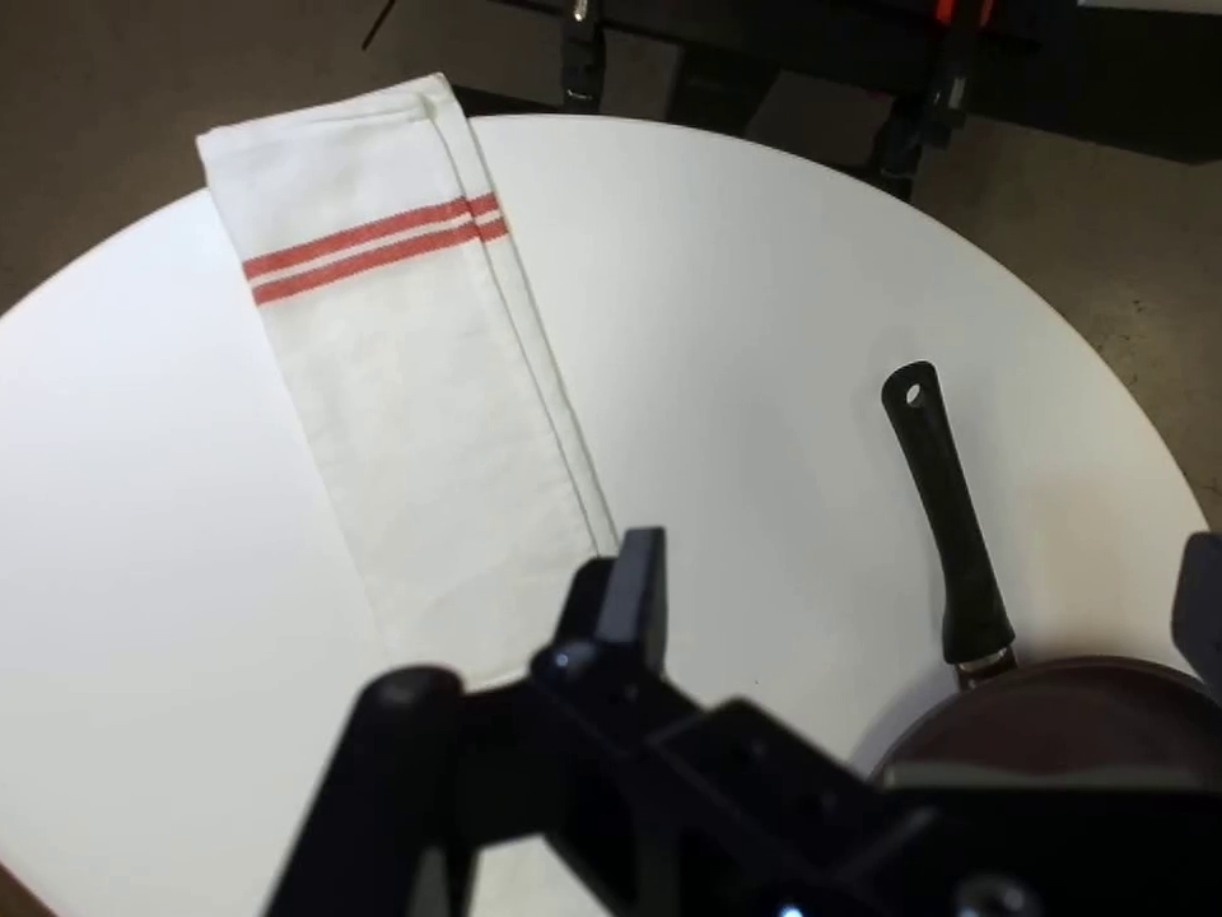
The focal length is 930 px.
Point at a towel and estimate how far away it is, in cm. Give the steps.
Location: (364, 220)
Endpoints: (303, 426), (543, 333)
Apparent size = √((543 - 303)² + (426 - 333)²) = 257 px
Actual size ≈ 13.8 cm
Depth = focal length × actual size / apparent size = 930 × 13.8 / 257 = 49.9 cm
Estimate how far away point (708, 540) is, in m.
0.547
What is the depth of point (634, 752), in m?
0.097
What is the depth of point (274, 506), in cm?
51.1
